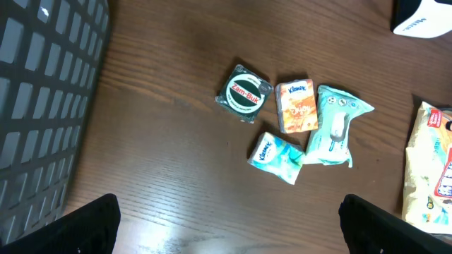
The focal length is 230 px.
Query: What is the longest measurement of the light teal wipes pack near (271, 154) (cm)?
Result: 7.3
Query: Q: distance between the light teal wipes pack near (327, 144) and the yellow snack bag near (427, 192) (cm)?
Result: 20.2
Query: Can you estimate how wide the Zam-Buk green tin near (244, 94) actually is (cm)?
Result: 6.0
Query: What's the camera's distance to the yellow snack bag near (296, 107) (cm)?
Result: 32.9
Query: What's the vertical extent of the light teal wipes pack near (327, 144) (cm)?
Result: 4.0
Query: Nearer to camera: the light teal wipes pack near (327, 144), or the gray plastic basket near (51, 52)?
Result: gray plastic basket
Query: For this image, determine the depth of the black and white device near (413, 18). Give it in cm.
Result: 33.9
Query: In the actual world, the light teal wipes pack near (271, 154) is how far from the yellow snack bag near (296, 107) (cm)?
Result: 7.6
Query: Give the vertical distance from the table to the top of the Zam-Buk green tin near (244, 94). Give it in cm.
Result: 2.5
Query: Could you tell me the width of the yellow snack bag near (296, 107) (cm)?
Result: 5.5
